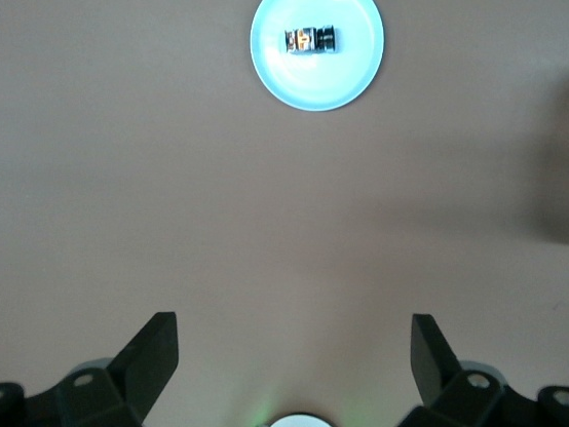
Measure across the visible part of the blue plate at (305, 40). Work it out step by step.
Real size ≈ 18.4 cm
Edges: (251, 40), (383, 40)
Size in pixels = 383 - 251 = 132 px
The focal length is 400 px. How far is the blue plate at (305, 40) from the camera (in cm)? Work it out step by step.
Distance = focal length × real size / size in pixels = 400 × 18.4 / 132 = 55.8 cm
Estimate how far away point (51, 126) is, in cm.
63.0
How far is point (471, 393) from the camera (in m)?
0.100
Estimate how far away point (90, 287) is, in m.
0.691
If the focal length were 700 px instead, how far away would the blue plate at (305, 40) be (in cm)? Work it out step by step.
Distance = focal length × real size / size in pixels = 700 × 18.4 / 132 = 97.6 cm
